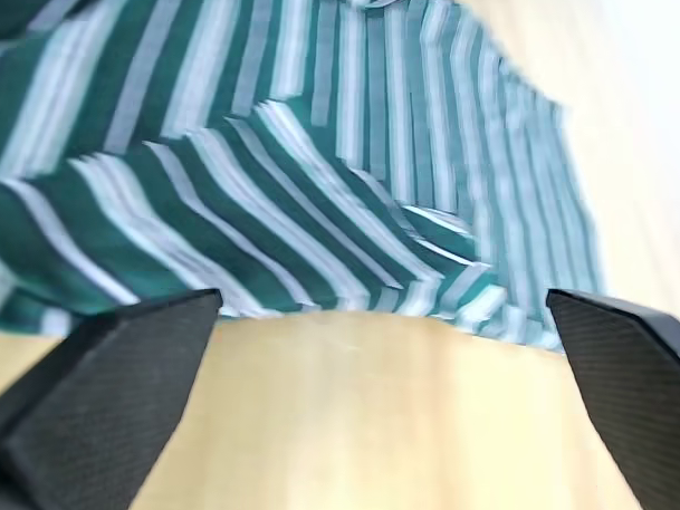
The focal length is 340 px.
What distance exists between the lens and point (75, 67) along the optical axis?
0.493 ft

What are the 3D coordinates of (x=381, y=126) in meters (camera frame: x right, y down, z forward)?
(0.027, -0.084, 0.224)

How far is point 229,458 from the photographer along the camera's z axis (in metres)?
0.12

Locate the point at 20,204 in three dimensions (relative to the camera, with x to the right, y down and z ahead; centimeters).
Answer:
(-11.5, -1.8, 12.8)

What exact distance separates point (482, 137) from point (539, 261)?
112 millimetres

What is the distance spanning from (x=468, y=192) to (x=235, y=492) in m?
0.23

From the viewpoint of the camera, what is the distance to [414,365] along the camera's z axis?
0.18 meters

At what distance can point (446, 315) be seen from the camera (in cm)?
19.8

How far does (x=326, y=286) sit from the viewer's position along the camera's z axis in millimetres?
170

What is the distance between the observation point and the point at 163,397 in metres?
0.07

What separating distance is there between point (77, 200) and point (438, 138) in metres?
0.22

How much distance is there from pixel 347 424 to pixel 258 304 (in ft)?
0.22

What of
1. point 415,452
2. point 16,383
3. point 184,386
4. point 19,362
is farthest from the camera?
point 415,452

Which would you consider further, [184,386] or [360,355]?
[360,355]

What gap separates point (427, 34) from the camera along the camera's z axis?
0.940ft

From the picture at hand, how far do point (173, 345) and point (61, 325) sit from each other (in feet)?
0.27

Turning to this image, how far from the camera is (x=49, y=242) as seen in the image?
12.9 centimetres

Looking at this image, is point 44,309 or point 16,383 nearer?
point 16,383

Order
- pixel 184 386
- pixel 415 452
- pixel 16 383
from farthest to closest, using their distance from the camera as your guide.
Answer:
pixel 415 452 > pixel 184 386 > pixel 16 383

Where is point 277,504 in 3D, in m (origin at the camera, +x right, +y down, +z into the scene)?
(-0.024, 0.094, 0.125)

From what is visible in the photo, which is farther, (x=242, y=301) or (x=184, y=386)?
(x=242, y=301)

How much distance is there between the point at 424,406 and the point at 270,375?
0.283 ft

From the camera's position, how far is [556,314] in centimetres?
8.8
